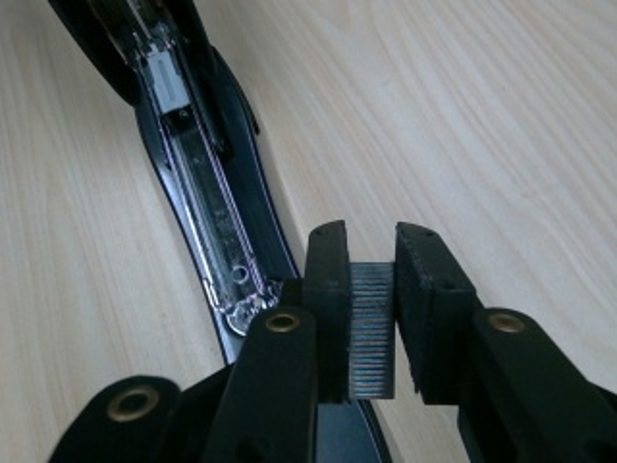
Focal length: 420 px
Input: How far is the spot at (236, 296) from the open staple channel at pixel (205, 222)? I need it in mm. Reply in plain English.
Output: ~32 mm
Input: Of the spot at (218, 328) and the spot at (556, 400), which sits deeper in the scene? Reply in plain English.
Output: That would be the spot at (218, 328).
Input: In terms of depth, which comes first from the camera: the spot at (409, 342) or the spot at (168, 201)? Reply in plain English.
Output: The spot at (409, 342) is closest.
